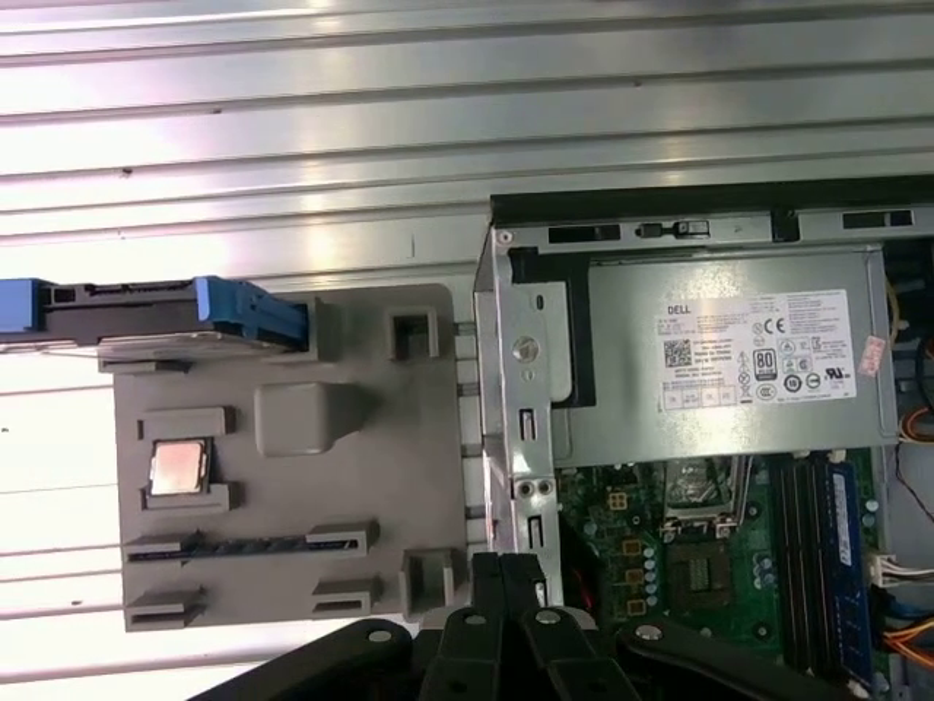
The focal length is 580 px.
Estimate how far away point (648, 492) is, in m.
0.360
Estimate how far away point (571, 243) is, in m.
0.213
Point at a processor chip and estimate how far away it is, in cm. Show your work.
Position in the image: (180, 460)
Opposite edges: (151, 468), (206, 468)
Span in the image = 206 - 151 = 55 px
True span: about 3.4 cm
Distance from the camera = focal length * true span / span in the image = 580 * 3.4 / 55 = 35.9 cm
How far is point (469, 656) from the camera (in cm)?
9.6
